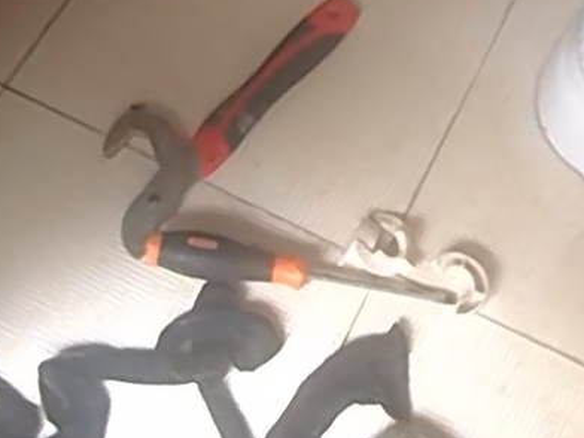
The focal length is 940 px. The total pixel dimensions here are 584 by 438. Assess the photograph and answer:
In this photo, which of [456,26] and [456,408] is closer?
[456,408]

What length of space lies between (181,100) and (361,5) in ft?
0.499

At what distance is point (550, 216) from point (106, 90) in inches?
12.84

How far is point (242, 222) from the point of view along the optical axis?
25.26 inches

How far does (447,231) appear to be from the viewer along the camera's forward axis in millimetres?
636

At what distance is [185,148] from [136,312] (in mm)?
118

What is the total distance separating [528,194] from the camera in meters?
0.647

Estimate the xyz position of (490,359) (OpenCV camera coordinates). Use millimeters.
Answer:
(130, 92, 606)

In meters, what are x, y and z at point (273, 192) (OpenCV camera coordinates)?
(-0.012, -0.018, 0.648)

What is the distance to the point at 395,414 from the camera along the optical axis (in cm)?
59.1

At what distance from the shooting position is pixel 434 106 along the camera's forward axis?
0.670 metres

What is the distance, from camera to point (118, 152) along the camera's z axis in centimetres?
66.0

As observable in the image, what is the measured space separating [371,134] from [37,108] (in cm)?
23.8

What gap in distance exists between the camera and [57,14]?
2.301ft

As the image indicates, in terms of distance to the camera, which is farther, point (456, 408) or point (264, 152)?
point (264, 152)

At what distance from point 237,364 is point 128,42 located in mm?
255

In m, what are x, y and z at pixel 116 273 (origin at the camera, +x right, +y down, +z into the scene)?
(-0.116, 0.036, 0.635)

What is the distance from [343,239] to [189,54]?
0.595 feet

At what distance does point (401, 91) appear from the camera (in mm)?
674

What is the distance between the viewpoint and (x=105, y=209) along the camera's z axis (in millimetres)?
651
